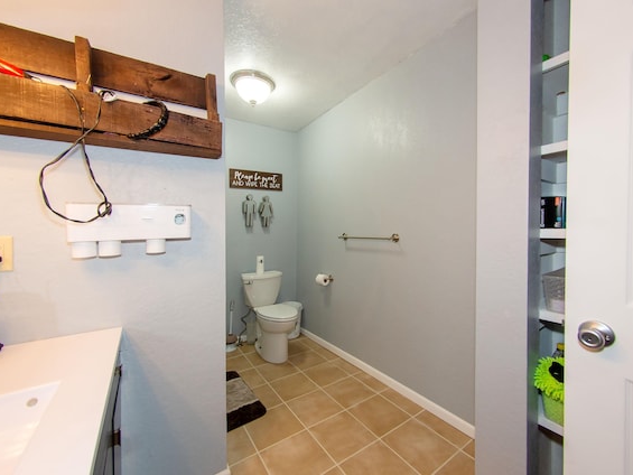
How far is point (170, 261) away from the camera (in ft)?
4.02

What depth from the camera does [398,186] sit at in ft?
6.58

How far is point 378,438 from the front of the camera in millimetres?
1598

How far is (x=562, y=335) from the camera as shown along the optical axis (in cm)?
116

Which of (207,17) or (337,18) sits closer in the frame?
(207,17)

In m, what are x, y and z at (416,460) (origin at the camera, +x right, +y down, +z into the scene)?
(0.55, 1.23, 1.44)

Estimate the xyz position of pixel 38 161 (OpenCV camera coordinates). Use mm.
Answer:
(-994, -272, 994)

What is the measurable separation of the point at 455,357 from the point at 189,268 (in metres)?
1.65

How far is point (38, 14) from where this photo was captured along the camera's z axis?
98 centimetres

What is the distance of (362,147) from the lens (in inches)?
91.6

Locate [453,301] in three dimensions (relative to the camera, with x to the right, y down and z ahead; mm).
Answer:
(882, 413, 1659)

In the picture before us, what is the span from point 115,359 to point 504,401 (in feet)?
4.71

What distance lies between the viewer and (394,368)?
206 centimetres

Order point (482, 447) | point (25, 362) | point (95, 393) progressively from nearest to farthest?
point (95, 393)
point (25, 362)
point (482, 447)

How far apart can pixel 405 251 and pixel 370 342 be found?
0.89m

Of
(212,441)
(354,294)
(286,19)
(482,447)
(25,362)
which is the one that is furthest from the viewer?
(354,294)

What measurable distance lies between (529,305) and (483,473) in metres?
0.76

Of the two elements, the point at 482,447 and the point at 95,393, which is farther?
the point at 482,447

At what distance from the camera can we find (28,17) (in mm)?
966

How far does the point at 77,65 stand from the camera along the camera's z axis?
3.16ft

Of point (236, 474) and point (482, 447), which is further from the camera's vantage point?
point (236, 474)

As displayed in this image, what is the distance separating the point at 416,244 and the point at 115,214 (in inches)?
67.6

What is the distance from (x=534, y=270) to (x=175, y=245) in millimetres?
1505
